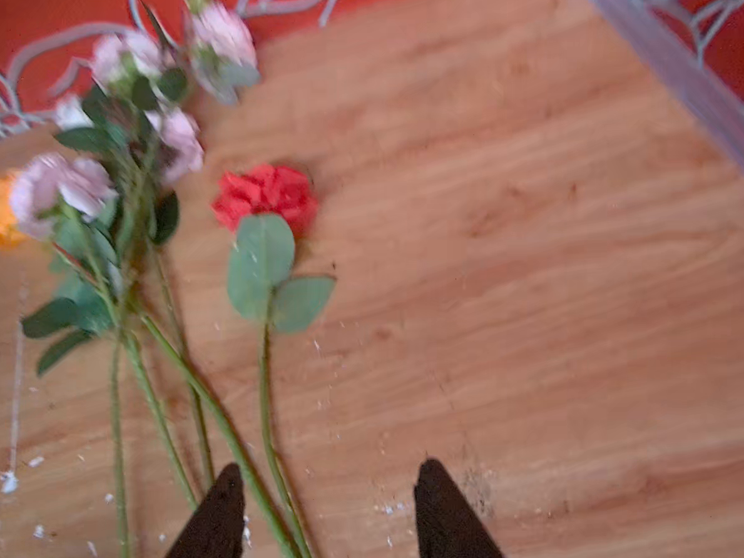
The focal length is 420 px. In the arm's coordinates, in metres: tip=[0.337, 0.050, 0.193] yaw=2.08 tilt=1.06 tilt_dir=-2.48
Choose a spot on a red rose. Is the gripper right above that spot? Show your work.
Red rose: at (273, 187)
Spot straight below the gripper: (407, 511)
Error right in the picture ≈ -0.074 m
Error up in the picture ≈ 0.192 m
Picture right, in the arm's axes = (cos(yaw), sin(yaw)) = (cos(2.08), sin(2.08)) = (-0.487, 0.873)
Picture up, in the arm's axes = (-sin(yaw), cos(yaw)) = (-0.873, -0.487)
Move = error right × picture right + error up × picture up = -0.074 × (-0.487, 0.873) + 0.192 × (-0.873, -0.487) = (-0.132, -0.158) m
New position = tip + move = (0.337, 0.050) + (-0.132, -0.158) = (0.205, -0.108) m
Length of the move = √((-0.132)² + (-0.158)²) = 0.206 m
Lined up (within 0.02 m)? 0.206 ≥ 0.02, so no
